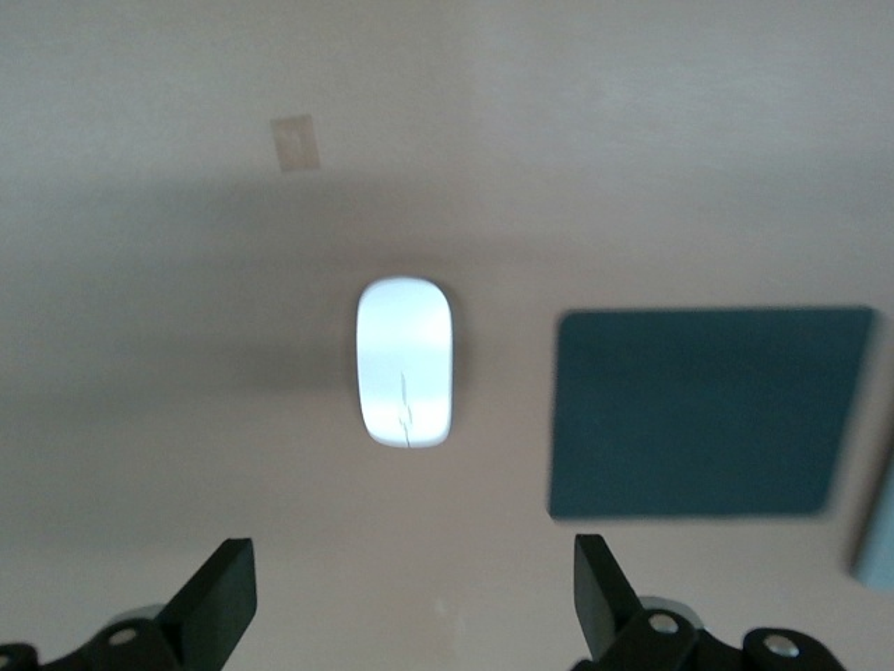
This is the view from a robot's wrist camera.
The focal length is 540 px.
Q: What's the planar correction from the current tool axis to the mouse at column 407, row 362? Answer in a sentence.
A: The gripper should go 1.8 centimetres to the left and 3.3 centimetres up.
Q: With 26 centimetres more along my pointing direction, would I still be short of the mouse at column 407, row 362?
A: no
